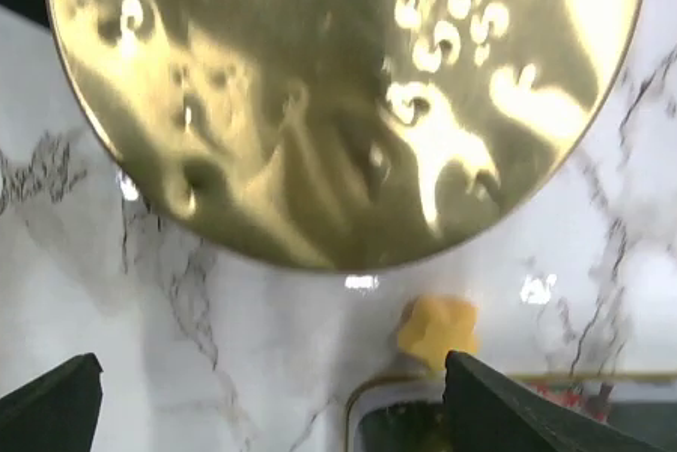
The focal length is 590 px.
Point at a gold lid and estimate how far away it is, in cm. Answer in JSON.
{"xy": [336, 97], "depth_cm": 8.7}
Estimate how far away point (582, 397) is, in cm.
18.5
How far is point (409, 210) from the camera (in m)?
0.09
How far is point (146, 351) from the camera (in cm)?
18.5
